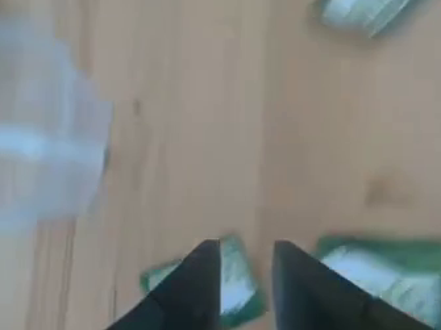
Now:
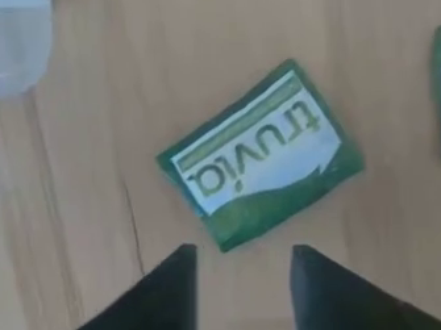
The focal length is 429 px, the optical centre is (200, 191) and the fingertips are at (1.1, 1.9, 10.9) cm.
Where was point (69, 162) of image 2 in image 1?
[84, 268]
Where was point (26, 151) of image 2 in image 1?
[60, 258]
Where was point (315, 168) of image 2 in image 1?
[237, 303]
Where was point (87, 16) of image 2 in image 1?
[121, 180]
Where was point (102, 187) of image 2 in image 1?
[99, 287]
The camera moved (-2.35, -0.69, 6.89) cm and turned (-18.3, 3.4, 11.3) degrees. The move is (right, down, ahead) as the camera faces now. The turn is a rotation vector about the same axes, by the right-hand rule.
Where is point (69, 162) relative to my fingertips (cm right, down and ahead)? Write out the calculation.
Match in image 1: (84, 268)
Lens distortion: small
With the camera's turn undone = (84, 268) rotated by (18.3, -3.4, -11.3) degrees = (62, 155)
Parallax in x = 62 - 69 = -7 px, too small to triangulate
Depth ~ 13.8 cm
Right of the camera = (x - centre x) * depth / focal length = (69 - 200) * 13.8 / 429 = -4.2 cm
Down from the camera = (y - centre y) * depth / focal length = (162 - 191) * 13.8 / 429 = -0.9 cm
From the fingertips = (right, down, depth) - fingertips = (-4.2, -0.9, 13.8) - (1.1, 1.9, 10.9) = (-5.3, -2.8, 2.9) cm
If I closed now, would that point be between the fingertips? no
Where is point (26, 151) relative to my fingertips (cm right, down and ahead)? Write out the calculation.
Match in image 1: (60, 258)
Lens distortion: small
With the camera's turn undone = (60, 258) rotated by (18.3, -3.4, -11.3) degrees = (35, 150)
Parallax in x = 35 - 26 = 9 px, too small to triangulate
Depth ~ 14.2 cm
Right of the camera = (x - centre x) * depth / focal length = (26 - 200) * 14.2 / 429 = -5.8 cm
Down from the camera = (y - centre y) * depth / focal length = (151 - 191) * 14.2 / 429 = -1.3 cm
From the fingertips = (right, down, depth) - fingertips = (-5.8, -1.3, 14.2) - (1.1, 1.9, 10.9) = (-6.9, -3.2, 3.3) cm
If I closed now, would that point be between the fingertips? no
